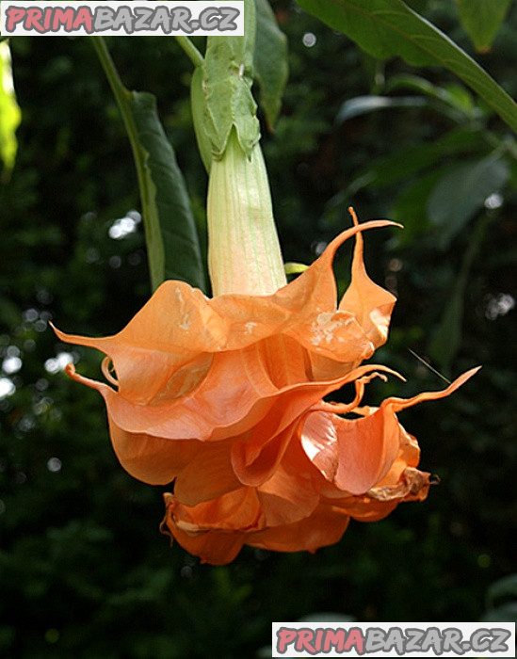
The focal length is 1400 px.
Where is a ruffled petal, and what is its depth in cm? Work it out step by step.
Position in the image: (362, 442)
Opposite edges: (316, 466), (476, 370)
Size in pixels = sqrt((476 - 316)^2 + (466 - 370)^2) = 187 px
Real size ≈ 8.4 cm
Distance from the camera = focal length * real size / size in pixels = 1400 * 8.4 / 187 = 62.9 cm
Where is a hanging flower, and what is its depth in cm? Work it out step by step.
Position in the image: (259, 389)
Opposite edges: (214, 163), (289, 547)
Size in pixels = sqrt((289 - 214)^2 + (547 - 163)^2) = 391 px
Real size ≈ 17.0 cm
Distance from the camera = focal length * real size / size in pixels = 1400 * 17.0 / 391 = 60.9 cm
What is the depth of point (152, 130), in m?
0.828
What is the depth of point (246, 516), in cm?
64.7
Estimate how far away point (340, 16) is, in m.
0.782
